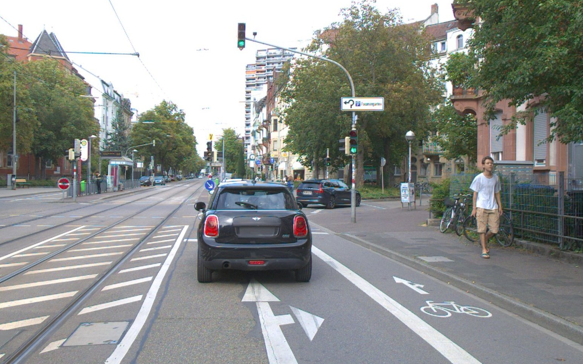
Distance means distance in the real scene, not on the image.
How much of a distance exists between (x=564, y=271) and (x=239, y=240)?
5.25 m

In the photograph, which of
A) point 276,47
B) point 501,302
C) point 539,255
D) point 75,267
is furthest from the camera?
point 276,47

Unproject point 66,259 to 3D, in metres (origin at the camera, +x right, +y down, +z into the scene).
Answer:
(-4.24, 1.39, 11.33)

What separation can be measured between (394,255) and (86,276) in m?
5.98

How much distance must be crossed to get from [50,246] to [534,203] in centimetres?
1045

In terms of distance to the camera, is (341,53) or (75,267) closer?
(75,267)

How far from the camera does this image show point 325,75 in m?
39.5

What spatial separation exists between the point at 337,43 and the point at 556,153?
78.7ft

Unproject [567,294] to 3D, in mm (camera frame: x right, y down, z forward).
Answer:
(3477, 1357, 7819)

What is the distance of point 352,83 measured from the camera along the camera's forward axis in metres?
42.5

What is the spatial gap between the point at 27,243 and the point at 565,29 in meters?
11.8

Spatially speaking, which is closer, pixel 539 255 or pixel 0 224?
pixel 539 255

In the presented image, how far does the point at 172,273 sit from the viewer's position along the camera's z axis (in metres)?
9.59

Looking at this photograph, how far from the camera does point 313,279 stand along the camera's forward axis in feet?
28.4

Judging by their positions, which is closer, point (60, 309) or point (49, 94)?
point (60, 309)

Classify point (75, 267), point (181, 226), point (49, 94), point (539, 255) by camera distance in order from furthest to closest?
1. point (49, 94)
2. point (181, 226)
3. point (539, 255)
4. point (75, 267)

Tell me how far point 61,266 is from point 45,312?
3.68 m

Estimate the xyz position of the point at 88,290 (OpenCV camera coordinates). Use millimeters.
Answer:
(-2830, 1444, 8400)

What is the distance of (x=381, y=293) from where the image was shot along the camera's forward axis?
8242mm

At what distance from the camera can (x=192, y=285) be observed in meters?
8.63

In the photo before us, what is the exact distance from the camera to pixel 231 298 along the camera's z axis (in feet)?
25.8

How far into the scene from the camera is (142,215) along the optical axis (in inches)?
956

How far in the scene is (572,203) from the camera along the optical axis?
38.0ft
